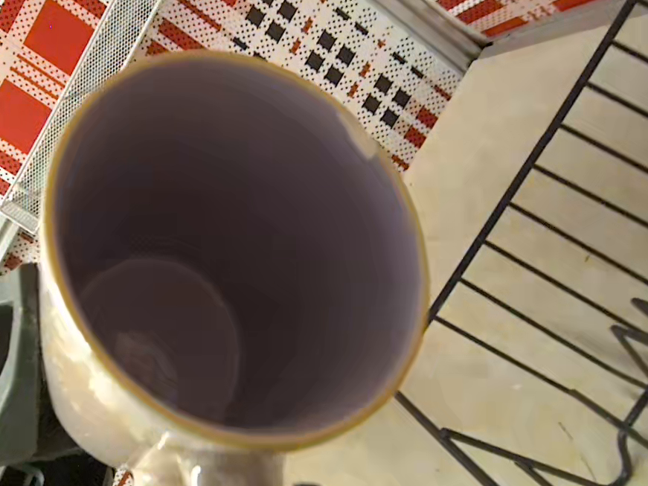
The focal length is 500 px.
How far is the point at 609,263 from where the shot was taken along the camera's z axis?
0.41 meters

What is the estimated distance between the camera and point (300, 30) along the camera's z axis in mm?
710

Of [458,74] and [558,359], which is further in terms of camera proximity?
[458,74]

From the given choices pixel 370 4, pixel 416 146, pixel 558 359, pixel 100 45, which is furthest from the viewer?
pixel 416 146

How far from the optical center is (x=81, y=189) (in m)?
0.09

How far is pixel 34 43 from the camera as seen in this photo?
0.58m

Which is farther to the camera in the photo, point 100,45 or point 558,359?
point 100,45

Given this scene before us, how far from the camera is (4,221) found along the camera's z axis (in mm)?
586

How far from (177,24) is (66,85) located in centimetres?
16.8

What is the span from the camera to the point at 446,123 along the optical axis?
2.293 feet

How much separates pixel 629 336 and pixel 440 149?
1.138 ft

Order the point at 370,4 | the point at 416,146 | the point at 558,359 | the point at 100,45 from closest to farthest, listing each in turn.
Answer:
the point at 558,359
the point at 100,45
the point at 370,4
the point at 416,146

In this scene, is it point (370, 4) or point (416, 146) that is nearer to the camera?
point (370, 4)

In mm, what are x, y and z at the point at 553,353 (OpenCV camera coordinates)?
(150, 72, 407)

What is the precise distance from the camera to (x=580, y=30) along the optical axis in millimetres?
609

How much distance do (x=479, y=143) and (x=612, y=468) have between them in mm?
358

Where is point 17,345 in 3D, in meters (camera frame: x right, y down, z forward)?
(-0.102, 0.033, 0.147)

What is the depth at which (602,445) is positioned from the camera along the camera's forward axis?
348 mm

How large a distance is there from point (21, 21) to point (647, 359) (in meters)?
0.70

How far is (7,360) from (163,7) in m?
0.59

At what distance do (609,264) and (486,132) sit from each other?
9.70 inches

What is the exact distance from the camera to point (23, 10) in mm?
572

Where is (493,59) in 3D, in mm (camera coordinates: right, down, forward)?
(191, -210, 690)
